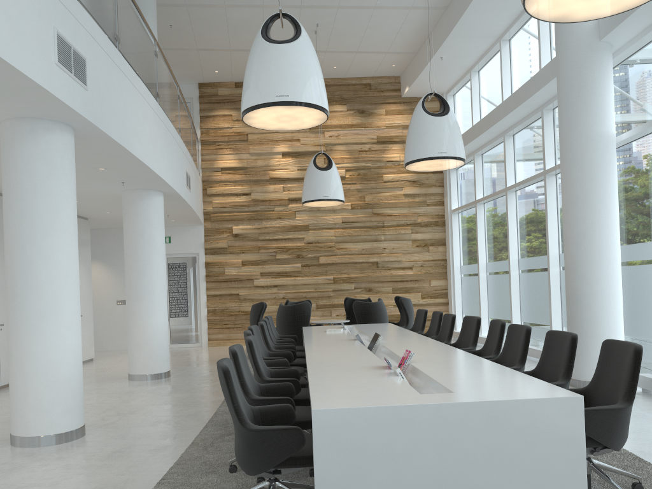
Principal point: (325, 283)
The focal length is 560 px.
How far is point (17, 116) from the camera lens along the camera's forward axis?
5.29 meters

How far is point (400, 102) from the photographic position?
1440 centimetres

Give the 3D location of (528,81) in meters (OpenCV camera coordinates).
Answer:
(3.25, -3.23, 9.04)

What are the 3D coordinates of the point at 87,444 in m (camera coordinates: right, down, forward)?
(-2.24, 1.52, 5.31)

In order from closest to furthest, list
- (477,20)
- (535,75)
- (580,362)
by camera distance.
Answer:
(580,362) < (535,75) < (477,20)

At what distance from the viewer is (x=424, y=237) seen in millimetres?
14378

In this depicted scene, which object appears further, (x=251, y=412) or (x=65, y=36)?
(x=65, y=36)

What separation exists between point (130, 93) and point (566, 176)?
552cm

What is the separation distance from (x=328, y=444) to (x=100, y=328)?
1262 cm

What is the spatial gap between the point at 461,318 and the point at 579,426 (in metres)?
11.2

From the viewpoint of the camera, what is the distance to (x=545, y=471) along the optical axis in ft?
10.2

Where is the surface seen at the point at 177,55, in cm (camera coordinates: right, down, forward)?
(-330, -510, 1260)

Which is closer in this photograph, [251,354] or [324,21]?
[251,354]

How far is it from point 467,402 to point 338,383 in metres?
1.01

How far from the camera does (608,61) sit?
699cm

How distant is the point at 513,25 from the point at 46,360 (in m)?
9.64

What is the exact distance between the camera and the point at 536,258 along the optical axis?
1021 cm

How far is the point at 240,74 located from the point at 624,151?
31.0 feet

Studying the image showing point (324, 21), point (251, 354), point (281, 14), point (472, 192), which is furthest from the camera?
point (472, 192)

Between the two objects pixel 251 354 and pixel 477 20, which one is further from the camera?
pixel 477 20

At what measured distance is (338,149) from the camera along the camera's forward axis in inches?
566

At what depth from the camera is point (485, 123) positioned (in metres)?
10.9

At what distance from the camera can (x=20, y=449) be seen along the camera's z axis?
525 cm
